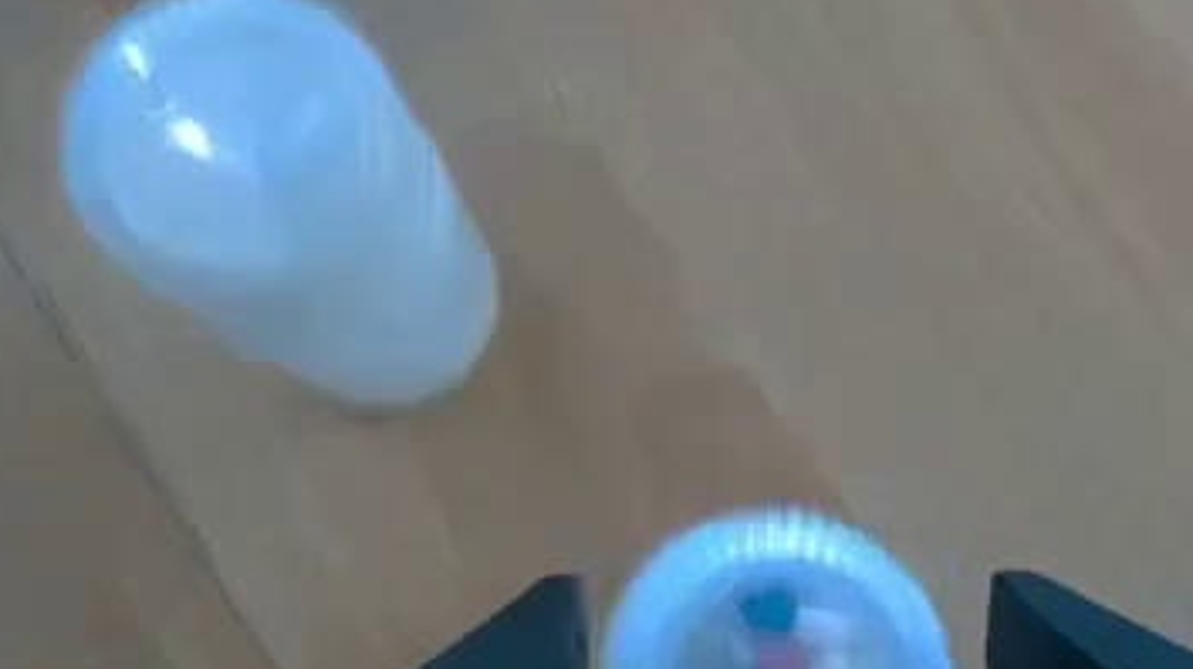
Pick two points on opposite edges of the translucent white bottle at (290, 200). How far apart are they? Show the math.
Real span ~ 2.9 cm
Edge pixels: (176, 301), (405, 101)
Span in the image = sqrt((405 - 176)**2 + (301 - 101)**2) = 304 px
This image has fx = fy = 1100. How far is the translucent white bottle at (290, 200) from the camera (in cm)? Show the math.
Distance from the camera = focal length * real span / span in the image = 1100 * 2.9 / 304 = 10.5 cm
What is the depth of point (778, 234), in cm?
16.3
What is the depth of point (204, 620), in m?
0.295
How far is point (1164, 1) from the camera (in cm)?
17.1
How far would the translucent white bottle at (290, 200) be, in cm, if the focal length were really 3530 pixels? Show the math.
Distance from the camera = focal length * real span / span in the image = 3530 * 2.9 / 304 = 33.7 cm
